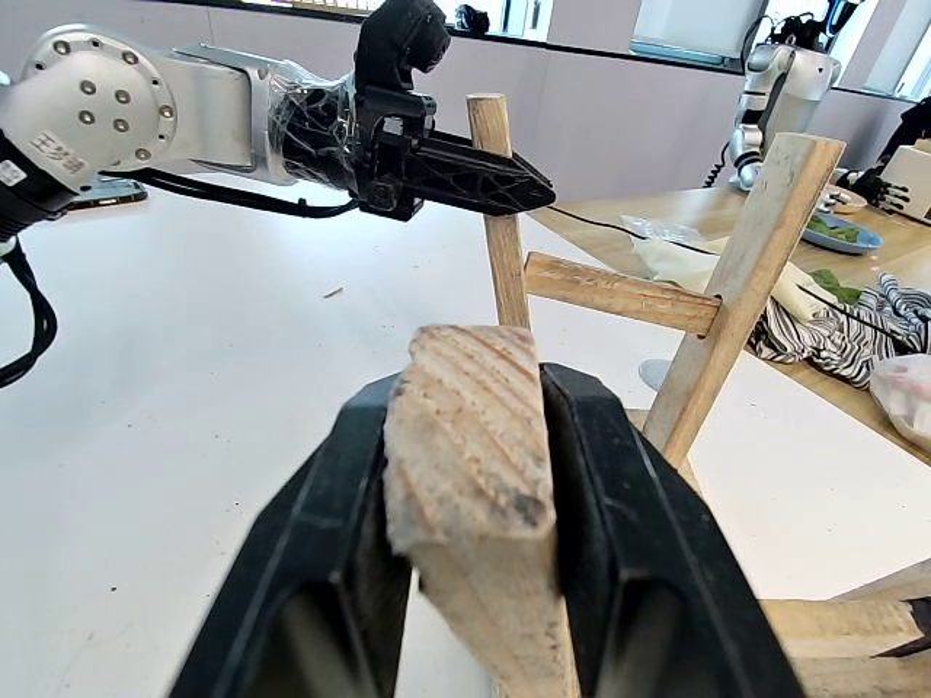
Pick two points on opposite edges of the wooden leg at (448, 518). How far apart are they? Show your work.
Real span ≈ 2.3 cm
Edge pixels: (387, 526), (553, 505)
Span in the image = √((553 - 387)² + (526 - 505)²) = 167 px
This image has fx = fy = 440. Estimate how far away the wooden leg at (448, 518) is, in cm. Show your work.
Depth = focal length × real span / span in the image = 440 × 2.3 / 167 = 6.1 cm
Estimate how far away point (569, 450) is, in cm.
6.6
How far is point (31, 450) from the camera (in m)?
0.30
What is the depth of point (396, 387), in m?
0.07
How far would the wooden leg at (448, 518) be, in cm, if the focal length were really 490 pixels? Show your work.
Depth = focal length × real span / span in the image = 490 × 2.3 / 167 = 6.7 cm
